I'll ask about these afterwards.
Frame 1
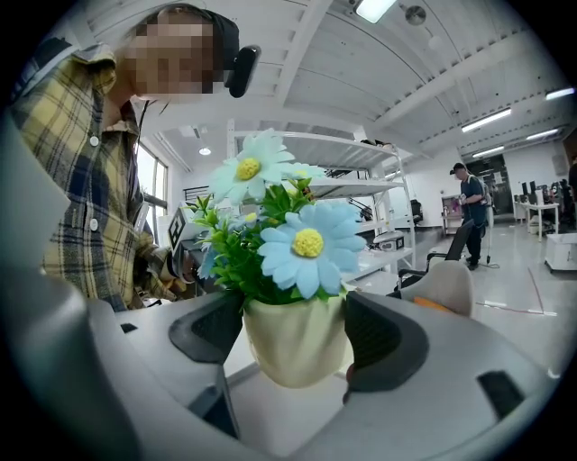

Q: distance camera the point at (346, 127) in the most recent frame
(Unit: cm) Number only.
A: 139
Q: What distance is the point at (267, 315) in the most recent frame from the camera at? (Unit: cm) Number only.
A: 7
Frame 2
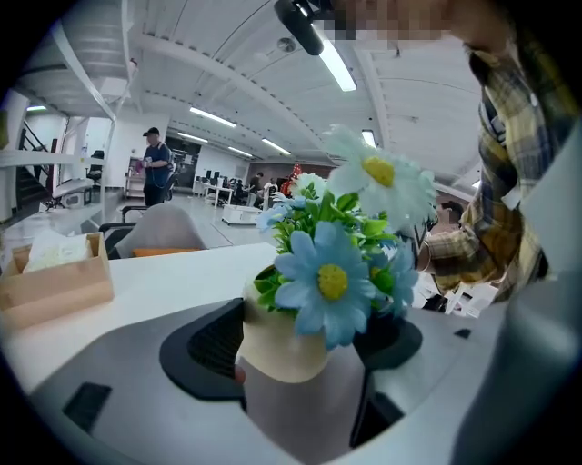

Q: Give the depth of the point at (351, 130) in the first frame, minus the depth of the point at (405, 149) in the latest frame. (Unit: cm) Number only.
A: -99
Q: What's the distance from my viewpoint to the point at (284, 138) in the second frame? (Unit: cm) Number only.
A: 402
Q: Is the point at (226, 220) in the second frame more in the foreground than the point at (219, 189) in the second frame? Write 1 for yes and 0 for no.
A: 1
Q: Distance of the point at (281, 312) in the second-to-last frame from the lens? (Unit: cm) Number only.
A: 7
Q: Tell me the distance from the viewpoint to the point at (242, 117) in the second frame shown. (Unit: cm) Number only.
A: 304
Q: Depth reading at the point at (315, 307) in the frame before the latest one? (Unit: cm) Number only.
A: 7
